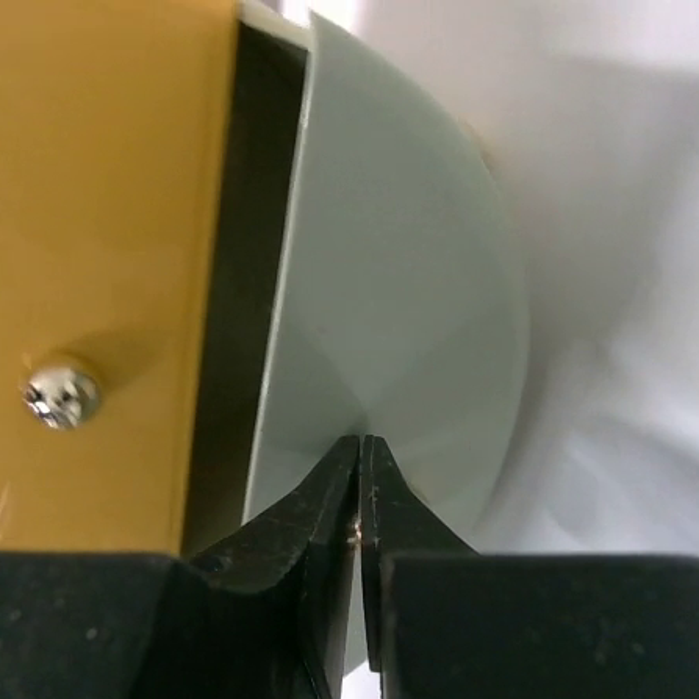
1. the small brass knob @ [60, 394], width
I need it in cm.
2 centimetres
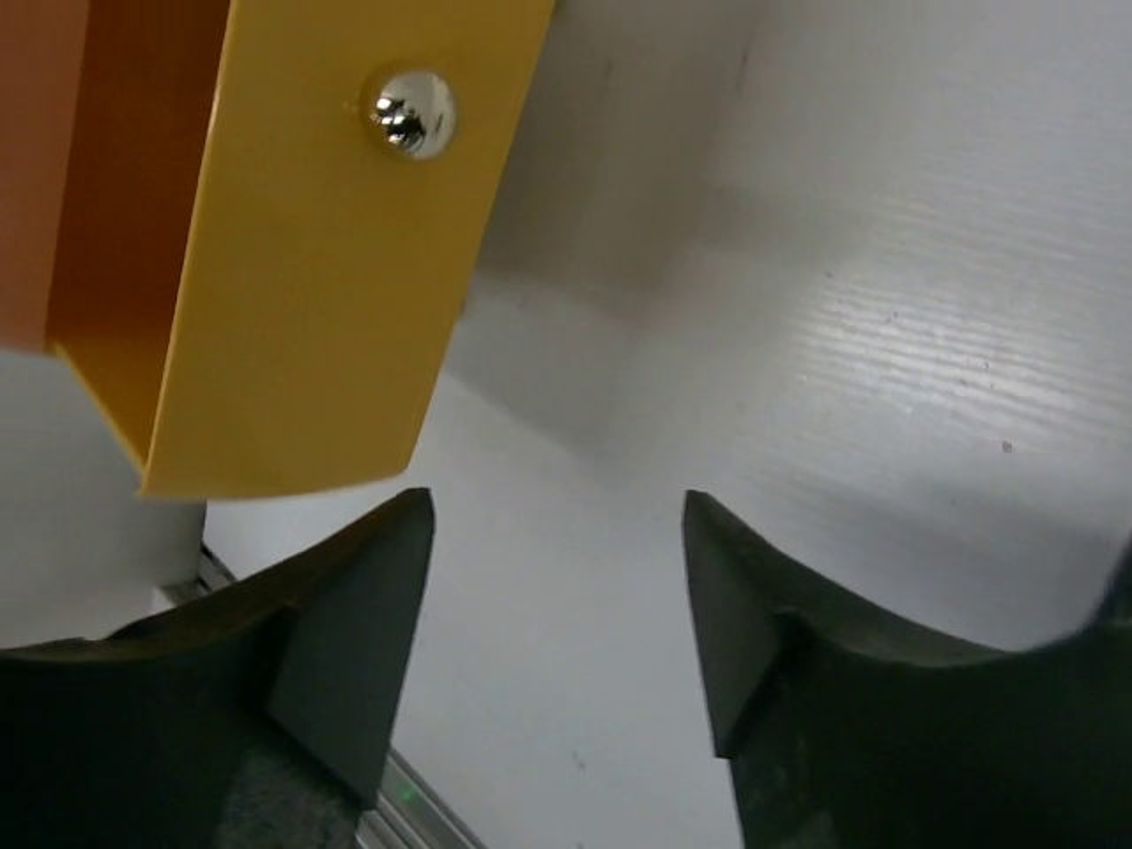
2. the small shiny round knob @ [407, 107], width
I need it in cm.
2 centimetres
